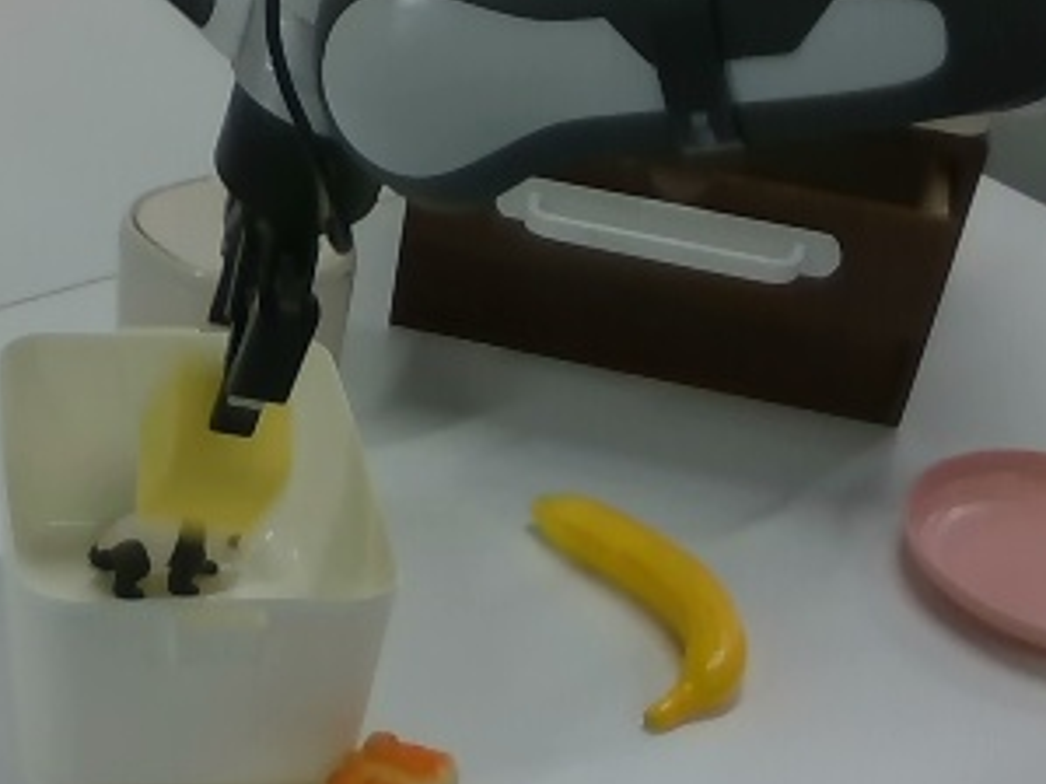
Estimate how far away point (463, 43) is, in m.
0.69
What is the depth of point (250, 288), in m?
0.94
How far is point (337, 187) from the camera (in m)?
0.89
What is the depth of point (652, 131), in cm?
68.1
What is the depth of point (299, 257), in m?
0.92
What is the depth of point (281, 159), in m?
0.88
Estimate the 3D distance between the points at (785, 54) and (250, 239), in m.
0.33
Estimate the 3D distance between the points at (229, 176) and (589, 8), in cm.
26.2
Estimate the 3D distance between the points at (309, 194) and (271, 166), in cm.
2.0
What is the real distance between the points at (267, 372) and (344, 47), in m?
0.25
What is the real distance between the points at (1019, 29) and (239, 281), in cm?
39.6
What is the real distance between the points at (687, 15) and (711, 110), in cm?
3.1
